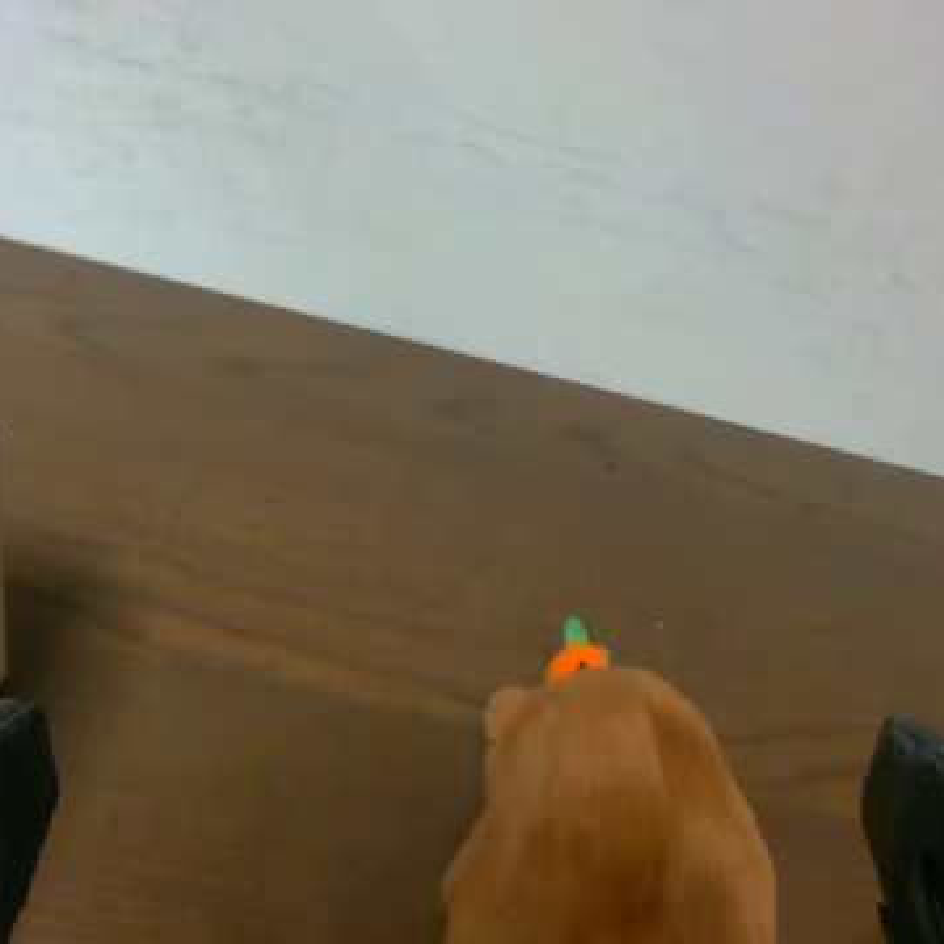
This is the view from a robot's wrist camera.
Operator: Work out how far the gripper fingertips are from the plush. Report lengths in mm. Roughly is fine. Write numbers in words.
Robot: One hundred ten millimetres
